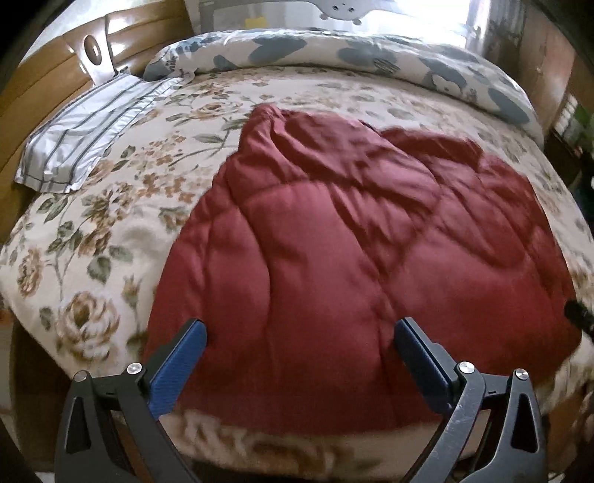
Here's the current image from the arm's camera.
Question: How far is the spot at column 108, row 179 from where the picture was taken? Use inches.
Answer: Roughly 15 in.

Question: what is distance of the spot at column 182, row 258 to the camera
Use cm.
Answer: I'd say 15 cm.

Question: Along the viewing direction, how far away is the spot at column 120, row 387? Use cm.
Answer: Around 5 cm.

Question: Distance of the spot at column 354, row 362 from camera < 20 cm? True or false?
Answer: True

